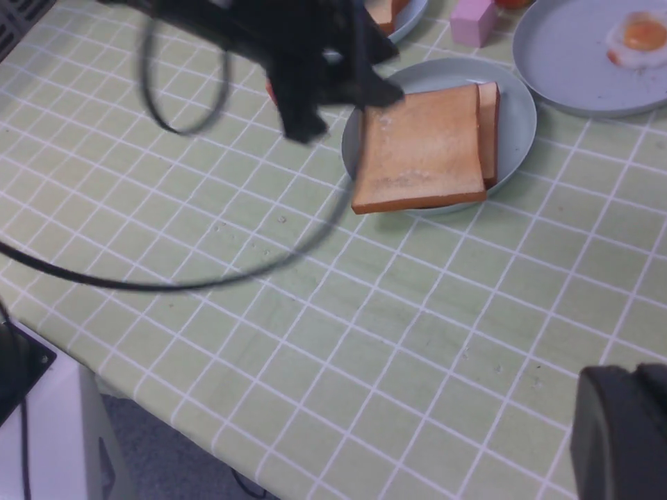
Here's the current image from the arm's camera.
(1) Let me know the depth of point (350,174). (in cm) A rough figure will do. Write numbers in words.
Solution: Sixty centimetres.
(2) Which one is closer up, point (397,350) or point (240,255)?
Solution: Point (397,350).
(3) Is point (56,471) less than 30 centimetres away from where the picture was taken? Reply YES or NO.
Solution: NO.
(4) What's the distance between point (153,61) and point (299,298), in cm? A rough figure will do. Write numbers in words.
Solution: Forty-three centimetres.
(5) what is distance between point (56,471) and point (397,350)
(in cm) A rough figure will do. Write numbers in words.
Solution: Thirty-one centimetres.
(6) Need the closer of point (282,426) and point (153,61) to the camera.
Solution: Point (282,426).
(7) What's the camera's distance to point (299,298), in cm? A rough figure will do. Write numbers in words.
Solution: Fifty-six centimetres.
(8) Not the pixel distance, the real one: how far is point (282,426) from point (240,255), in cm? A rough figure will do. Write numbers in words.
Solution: Eighteen centimetres.
